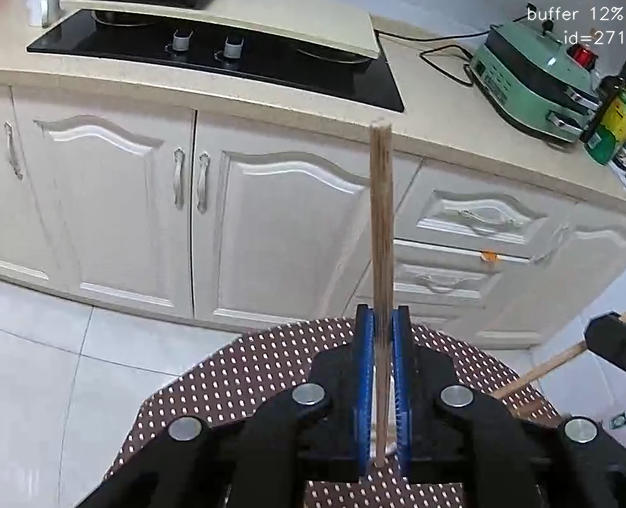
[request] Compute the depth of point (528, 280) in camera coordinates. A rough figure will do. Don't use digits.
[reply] Nine hundred sixty-one millimetres
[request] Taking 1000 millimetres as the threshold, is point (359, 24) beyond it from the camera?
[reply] No
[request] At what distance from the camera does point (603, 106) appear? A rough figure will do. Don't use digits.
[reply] Seven hundred seventy-seven millimetres
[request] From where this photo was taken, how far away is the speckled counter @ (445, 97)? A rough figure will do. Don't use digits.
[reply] Seven hundred seventy-three millimetres
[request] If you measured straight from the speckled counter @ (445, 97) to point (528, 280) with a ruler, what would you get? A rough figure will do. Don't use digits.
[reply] Five hundred forty-four millimetres
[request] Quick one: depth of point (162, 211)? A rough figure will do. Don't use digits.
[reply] Seven hundred sixty-eight millimetres
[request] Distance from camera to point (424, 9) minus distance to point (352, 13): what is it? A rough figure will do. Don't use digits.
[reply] One hundred sixty-seven millimetres
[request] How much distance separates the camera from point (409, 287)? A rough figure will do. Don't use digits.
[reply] Nine hundred sixty-four millimetres
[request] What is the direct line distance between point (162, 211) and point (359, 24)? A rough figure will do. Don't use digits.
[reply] Five hundred fifty-three millimetres
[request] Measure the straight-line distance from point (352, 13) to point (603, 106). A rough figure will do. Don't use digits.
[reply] Six hundred eighty-six millimetres
